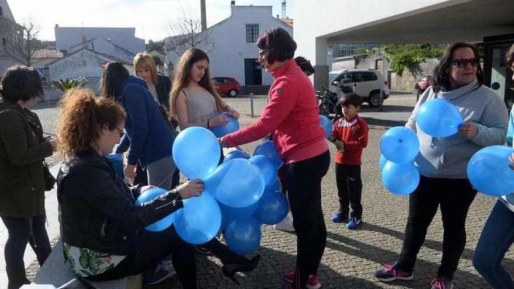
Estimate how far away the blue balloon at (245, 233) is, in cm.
268.0
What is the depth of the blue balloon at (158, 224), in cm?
227.5
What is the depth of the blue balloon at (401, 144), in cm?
265.8
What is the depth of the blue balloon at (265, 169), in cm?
271.5
